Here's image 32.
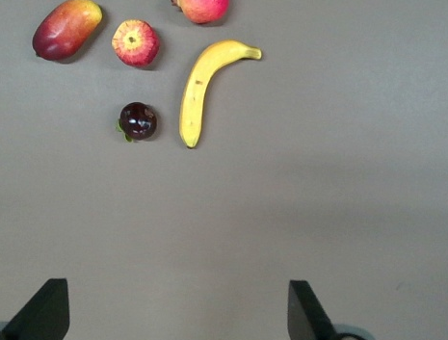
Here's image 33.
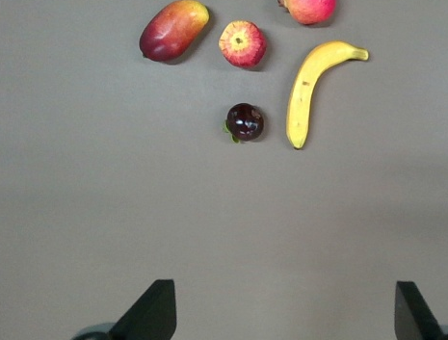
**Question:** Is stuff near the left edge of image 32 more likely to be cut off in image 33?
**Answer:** no

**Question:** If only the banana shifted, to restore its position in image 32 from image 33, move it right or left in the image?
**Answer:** left

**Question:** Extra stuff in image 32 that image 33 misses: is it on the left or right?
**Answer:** right

